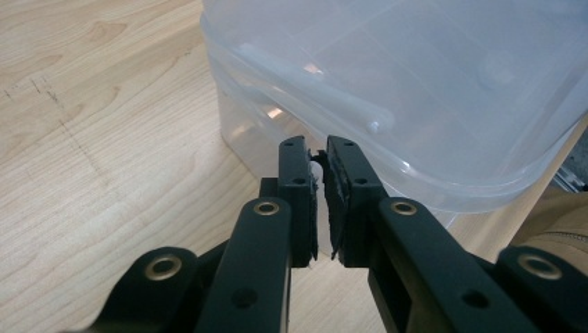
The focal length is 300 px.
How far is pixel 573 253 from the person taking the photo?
25.1 centimetres

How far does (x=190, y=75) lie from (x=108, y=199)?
0.137 meters

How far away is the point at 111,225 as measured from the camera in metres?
0.233

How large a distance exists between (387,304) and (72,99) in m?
0.306

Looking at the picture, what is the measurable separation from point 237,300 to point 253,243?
14 mm

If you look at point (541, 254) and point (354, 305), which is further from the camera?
point (354, 305)

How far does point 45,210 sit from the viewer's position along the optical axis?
0.229 meters

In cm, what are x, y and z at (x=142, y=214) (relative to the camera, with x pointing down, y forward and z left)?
(3.8, 24.0, 12.2)

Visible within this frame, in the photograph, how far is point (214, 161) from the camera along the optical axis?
0.880 ft

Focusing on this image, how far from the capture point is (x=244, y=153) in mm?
261

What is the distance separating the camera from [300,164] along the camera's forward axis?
97mm

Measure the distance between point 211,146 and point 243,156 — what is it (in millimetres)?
33

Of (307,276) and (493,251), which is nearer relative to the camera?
(307,276)

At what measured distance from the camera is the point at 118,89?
0.276 meters

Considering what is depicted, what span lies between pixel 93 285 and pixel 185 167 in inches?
4.29

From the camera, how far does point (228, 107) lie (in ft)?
0.755

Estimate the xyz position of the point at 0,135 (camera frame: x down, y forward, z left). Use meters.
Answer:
(-0.025, 0.242, 0.238)

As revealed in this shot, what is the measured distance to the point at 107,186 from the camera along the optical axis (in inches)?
9.59

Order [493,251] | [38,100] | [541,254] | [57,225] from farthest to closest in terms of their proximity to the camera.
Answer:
1. [493,251]
2. [38,100]
3. [57,225]
4. [541,254]

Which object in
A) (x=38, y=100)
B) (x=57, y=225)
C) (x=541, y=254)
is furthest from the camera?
(x=38, y=100)

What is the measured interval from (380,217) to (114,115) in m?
0.271

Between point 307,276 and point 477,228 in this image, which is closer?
point 307,276

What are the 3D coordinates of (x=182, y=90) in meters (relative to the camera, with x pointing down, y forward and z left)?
(-0.073, 0.288, 0.107)
